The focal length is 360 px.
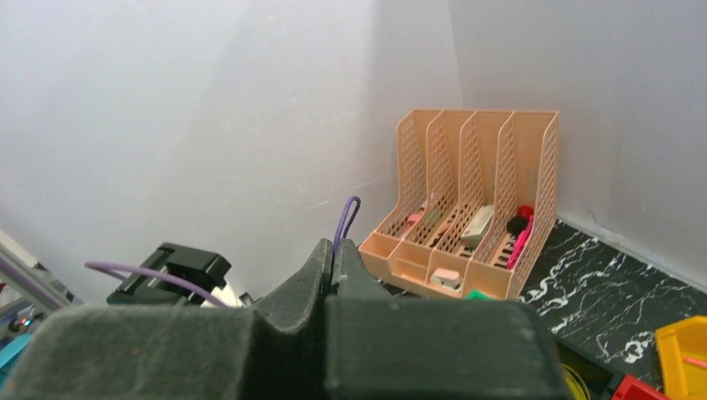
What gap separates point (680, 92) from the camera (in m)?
0.535

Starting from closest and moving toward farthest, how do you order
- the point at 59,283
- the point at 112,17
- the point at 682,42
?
the point at 682,42 < the point at 112,17 < the point at 59,283

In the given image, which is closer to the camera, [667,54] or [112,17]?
[667,54]

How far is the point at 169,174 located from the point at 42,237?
10.06 inches

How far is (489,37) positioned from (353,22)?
0.993ft

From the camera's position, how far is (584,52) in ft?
2.068

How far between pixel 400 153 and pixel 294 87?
0.948 feet

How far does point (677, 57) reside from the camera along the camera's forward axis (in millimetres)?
520

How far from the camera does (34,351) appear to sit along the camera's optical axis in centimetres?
3.1

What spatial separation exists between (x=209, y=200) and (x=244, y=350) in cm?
81.4

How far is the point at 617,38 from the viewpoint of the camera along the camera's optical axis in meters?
0.576

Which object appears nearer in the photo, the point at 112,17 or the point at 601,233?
the point at 112,17

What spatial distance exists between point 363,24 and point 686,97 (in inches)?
22.66

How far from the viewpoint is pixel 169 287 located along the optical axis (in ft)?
1.379

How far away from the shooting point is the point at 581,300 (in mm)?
662

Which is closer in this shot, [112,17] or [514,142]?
[112,17]

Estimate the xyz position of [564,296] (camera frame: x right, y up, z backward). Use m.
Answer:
(0.398, -0.175, -0.678)

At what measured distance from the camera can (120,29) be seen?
0.598 meters

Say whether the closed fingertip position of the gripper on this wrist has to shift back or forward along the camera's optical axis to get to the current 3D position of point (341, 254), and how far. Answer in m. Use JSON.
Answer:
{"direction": "back", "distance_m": 0.026}

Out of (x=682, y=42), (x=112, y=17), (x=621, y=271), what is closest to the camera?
(x=682, y=42)

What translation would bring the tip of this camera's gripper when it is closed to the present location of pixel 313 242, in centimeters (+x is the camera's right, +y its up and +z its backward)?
(-10.1, -8.6, -80.9)

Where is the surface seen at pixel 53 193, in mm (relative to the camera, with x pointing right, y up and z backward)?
(-552, 18, -657)

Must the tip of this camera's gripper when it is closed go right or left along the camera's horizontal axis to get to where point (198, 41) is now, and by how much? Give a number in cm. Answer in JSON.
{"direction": "left", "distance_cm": 27.5}

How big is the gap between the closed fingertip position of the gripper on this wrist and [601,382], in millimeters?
566

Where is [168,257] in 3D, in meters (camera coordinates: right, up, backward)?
(-0.223, -0.065, -0.432)

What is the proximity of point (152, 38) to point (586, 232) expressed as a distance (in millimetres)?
938

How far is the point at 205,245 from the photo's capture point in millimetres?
830
